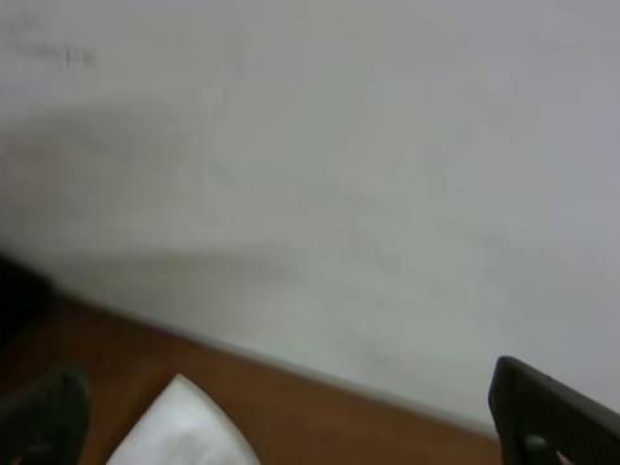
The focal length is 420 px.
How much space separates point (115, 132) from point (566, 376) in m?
0.271

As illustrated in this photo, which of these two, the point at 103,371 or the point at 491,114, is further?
the point at 103,371

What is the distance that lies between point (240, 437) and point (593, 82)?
0.802 feet

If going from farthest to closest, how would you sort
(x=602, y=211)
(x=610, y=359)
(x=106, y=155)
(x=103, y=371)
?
1. (x=103, y=371)
2. (x=610, y=359)
3. (x=106, y=155)
4. (x=602, y=211)

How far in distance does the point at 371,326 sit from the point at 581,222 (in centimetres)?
11.7

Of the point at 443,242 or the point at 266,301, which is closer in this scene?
the point at 443,242

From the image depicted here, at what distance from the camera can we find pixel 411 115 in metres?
0.161

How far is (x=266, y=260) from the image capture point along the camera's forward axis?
0.224 meters

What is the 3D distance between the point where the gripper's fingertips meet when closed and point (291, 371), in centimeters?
20.2

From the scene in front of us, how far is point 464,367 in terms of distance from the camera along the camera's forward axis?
9.89 inches

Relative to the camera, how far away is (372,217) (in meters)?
0.194

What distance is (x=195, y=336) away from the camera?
284mm

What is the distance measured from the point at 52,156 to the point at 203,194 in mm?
79

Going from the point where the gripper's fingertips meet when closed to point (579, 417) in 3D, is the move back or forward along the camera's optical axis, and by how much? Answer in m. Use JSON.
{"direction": "back", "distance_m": 0.026}

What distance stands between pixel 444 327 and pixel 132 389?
0.190m

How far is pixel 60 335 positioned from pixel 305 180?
202 mm

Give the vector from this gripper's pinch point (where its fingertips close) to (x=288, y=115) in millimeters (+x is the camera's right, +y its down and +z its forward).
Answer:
(-4, -81, 74)

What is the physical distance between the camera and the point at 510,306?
0.701 feet

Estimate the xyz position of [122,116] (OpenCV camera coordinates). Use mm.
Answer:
(-84, -51, 183)

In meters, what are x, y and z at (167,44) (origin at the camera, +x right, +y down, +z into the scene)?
(-0.055, -0.072, 0.159)

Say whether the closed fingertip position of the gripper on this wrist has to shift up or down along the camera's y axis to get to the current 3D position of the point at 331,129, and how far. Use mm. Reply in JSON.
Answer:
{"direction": "up", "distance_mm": 76}

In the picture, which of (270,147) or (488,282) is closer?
(270,147)

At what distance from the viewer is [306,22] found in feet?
0.479

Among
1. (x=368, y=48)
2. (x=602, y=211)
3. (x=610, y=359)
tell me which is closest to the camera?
(x=368, y=48)

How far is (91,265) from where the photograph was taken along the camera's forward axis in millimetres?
254

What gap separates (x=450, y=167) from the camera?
0.563 ft

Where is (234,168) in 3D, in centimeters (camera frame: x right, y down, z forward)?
(-3.5, -2.9, 19.0)
